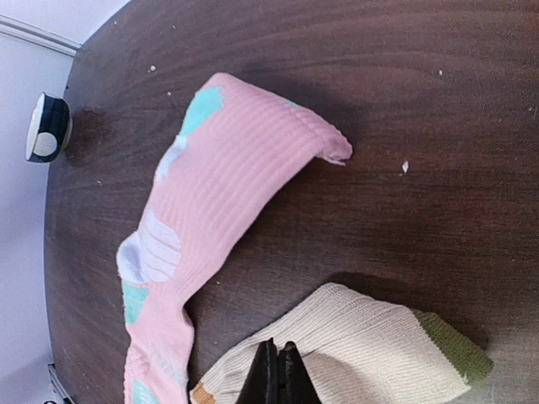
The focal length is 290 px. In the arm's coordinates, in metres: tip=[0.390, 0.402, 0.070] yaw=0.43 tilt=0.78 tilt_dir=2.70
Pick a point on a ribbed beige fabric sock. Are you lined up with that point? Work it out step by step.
Ribbed beige fabric sock: pixel (371, 351)
Spot straight below the gripper: (327, 323)
Gap right in the picture ≈ 0.024 m
Gap up in the picture ≈ -0.011 m
Picture right, in the arm's axes = (cos(yaw), sin(yaw)) = (cos(0.43), sin(0.43)) = (0.909, 0.417)
Picture up, in the arm's axes = (-sin(yaw), cos(yaw)) = (-0.417, 0.909)
Move = gap right × picture right + gap up × picture up = 0.024 × (0.909, 0.417) + (-0.011) × (-0.417, 0.909) = (0.026, 0.000) m
Goal = tip + move = (0.390, 0.402) + (0.026, 0.000) = (0.416, 0.402) m
Distance to move = √(0.026² + 0.000²) = 0.026 m
Lined up (within 0.02 m)? 0.026 ≥ 0.02, so no
